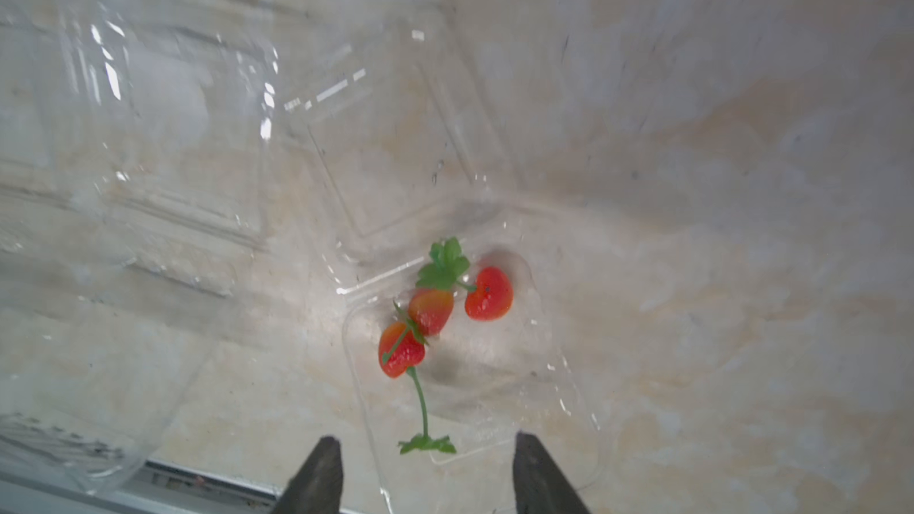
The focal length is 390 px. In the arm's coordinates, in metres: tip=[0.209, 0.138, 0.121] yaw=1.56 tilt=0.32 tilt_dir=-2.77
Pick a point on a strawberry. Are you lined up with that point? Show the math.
Strawberry: at (488, 301)
Going straight down, the gripper lands at: (458, 283)
Gap right in the image ≈ 0.015 m
Gap up in the image ≈ -0.005 m
Image right, in the arm's axes = (cos(yaw), sin(yaw)) = (cos(1.56), sin(1.56)) = (0.011, 1.000)
Image up, in the arm's axes = (-sin(yaw), cos(yaw)) = (-1.000, 0.011)
Move = gap right × image right + gap up × image up = 0.015 × (0.011, 1.000) + (-0.005) × (-1.000, 0.011) = (0.005, 0.015) m
Goal = tip + move = (0.209, 0.138) + (0.005, 0.015) = (0.214, 0.153) m
Length of the move = √(0.005² + 0.015²) = 0.016 m
Lined up (within 0.02 m)? 0.016 < 0.02, so yes
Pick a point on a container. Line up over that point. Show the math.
Container: at (408, 177)
Going straight down, the gripper lands at: (458, 283)
Gap right in the image ≈ -0.027 m
Gap up in the image ≈ 0.051 m
Image right, in the arm's axes = (cos(yaw), sin(yaw)) = (cos(1.56), sin(1.56)) = (0.011, 1.000)
Image up, in the arm's axes = (-sin(yaw), cos(yaw)) = (-1.000, 0.011)
Move = gap right × image right + gap up × image up = -0.027 × (0.011, 1.000) + 0.051 × (-1.000, 0.011) = (-0.051, -0.026) m
Goal = tip + move = (0.209, 0.138) + (-0.051, -0.026) = (0.158, 0.112) m
Length of the move = √((-0.051)² + (-0.026)²) = 0.057 m
Lined up before moving (within 0.02 m)? 0.057 ≥ 0.02, so no
